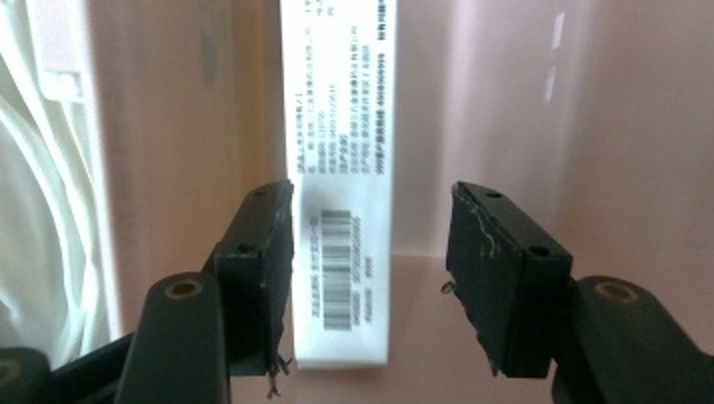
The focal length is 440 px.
> How far from the camera would you say the barcode at pixel (337, 271) is, in millimetres? Reply in plain English.
The camera depth at the barcode at pixel (337, 271) is 123 millimetres.
> Please tell me whether pixel (43, 201) or pixel (337, 265) is farther from the camera. Reply in plain English.
Comparing pixel (337, 265) and pixel (43, 201), the more distant object is pixel (43, 201).
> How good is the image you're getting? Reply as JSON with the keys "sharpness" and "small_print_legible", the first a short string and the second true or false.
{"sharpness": "somewhat soft and low-resolution", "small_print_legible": false}
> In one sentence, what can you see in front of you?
A slim white box with printed text and a barcode stands between my two black gripper jaws, against smooth pinkish surfaces, with some white curved material off to the left.
